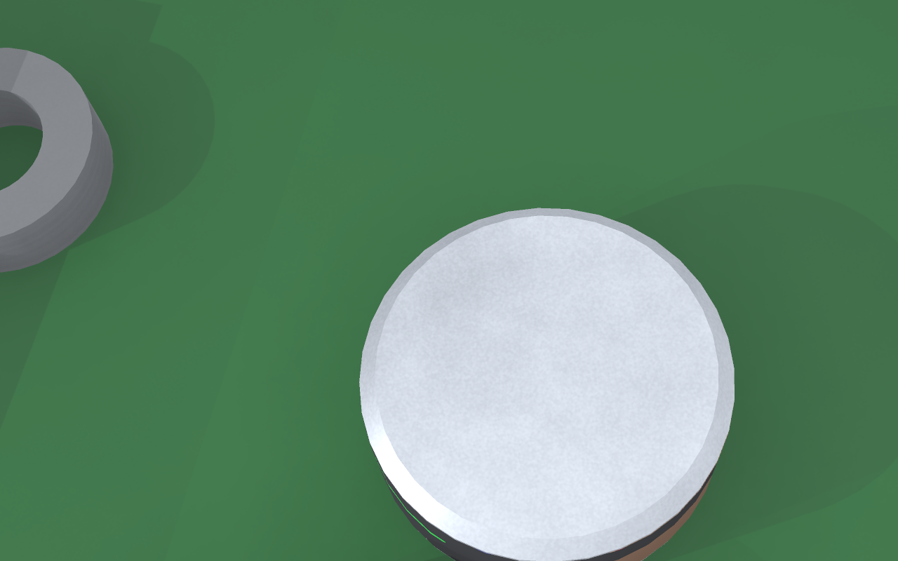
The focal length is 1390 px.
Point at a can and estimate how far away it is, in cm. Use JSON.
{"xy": [546, 390], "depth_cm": 30.9}
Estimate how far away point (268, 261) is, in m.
0.365
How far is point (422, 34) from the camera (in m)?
0.391
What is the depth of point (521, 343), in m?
0.314
